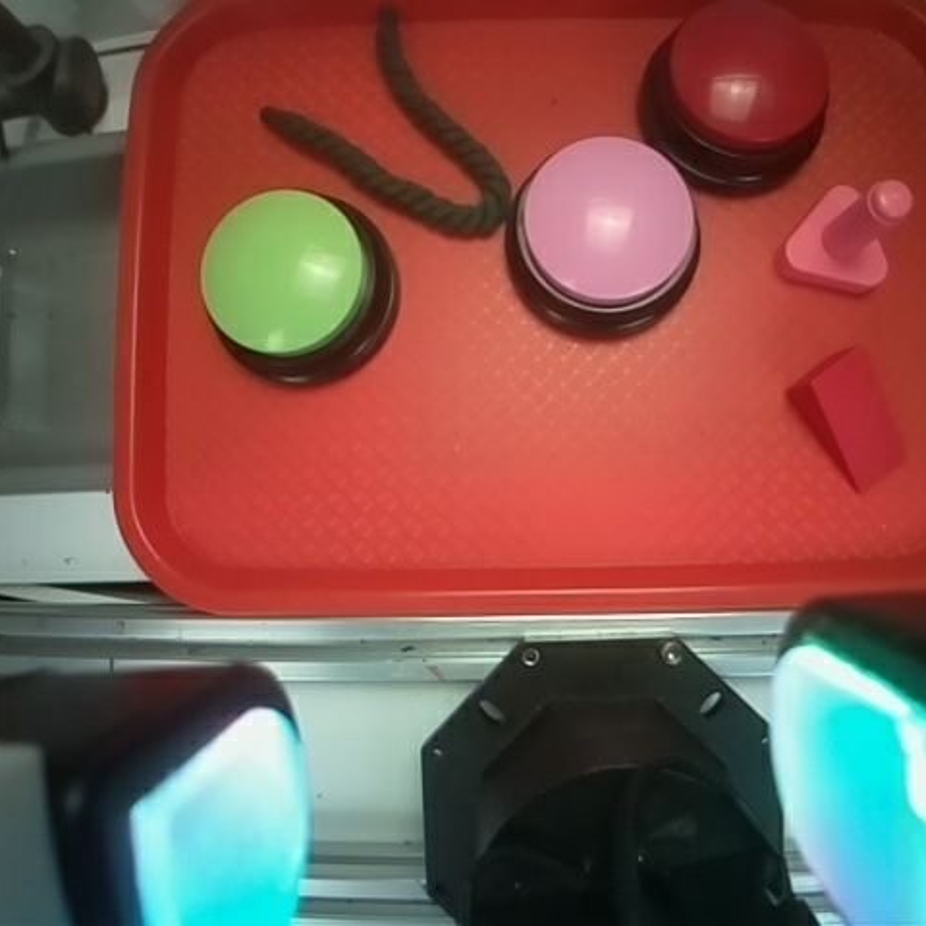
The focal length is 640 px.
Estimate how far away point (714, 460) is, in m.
0.28
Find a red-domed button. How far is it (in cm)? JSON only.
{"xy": [737, 80], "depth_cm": 25.8}
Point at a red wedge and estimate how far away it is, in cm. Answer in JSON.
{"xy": [851, 413], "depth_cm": 27.8}
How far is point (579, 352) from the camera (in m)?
0.29
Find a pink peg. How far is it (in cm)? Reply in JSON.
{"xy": [847, 242], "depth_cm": 26.6}
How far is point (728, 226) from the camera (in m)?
0.29
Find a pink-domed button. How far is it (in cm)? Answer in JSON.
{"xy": [604, 228], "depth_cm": 25.3}
